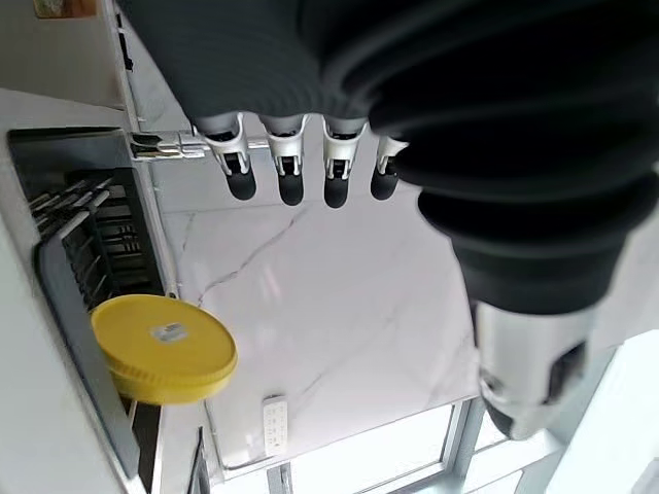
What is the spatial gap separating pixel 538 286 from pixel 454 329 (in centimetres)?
106.4

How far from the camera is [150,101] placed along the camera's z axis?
53.7cm

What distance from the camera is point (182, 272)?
66.4 centimetres

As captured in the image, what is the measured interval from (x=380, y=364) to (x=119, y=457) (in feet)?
2.711

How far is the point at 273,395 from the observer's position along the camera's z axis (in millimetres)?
878

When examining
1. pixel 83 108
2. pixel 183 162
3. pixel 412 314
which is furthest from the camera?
pixel 412 314

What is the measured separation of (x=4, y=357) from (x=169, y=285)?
1.515 feet

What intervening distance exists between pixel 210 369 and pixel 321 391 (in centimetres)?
61.1

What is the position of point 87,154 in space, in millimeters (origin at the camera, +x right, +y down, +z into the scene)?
(-317, -142, 406)

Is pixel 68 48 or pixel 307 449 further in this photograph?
pixel 307 449

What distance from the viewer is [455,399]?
1.208 m

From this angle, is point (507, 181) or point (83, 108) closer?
point (507, 181)

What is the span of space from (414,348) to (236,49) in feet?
3.379

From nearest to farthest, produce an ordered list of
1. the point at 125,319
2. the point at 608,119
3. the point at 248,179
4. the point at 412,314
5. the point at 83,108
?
1. the point at 608,119
2. the point at 248,179
3. the point at 83,108
4. the point at 125,319
5. the point at 412,314

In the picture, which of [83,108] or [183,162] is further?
[183,162]

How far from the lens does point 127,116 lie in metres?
0.439

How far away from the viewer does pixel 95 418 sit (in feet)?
0.685

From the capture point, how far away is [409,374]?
105.1cm

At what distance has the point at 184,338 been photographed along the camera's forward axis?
0.422m

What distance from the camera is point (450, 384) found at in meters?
1.156

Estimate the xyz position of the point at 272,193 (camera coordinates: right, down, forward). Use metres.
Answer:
(-0.134, -0.151, 0.667)

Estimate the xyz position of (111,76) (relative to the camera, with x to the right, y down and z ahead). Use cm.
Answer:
(-30.0, -25.4, 42.7)

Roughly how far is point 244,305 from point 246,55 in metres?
0.722
